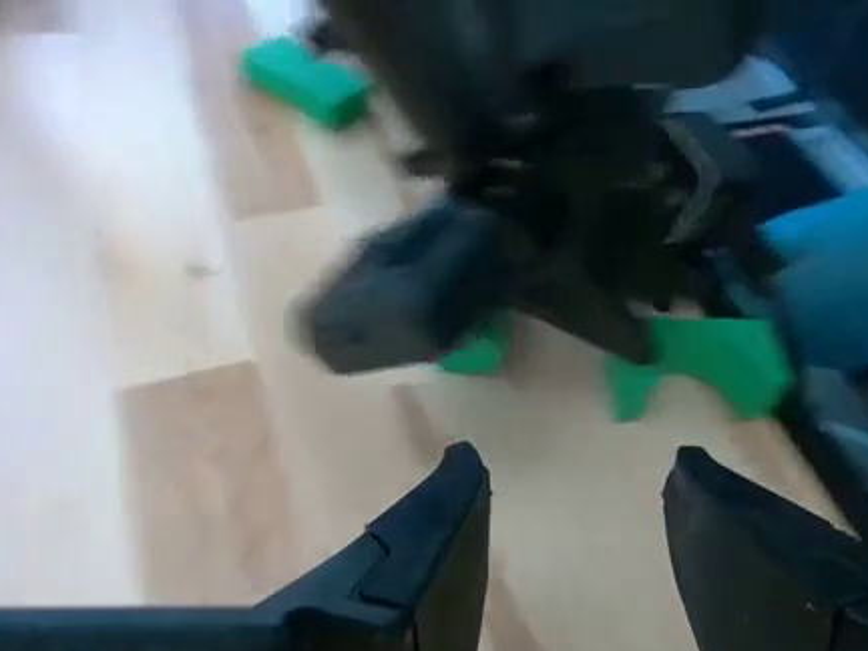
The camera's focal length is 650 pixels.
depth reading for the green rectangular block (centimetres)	31.5
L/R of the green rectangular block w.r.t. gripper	left
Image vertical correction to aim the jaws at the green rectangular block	up
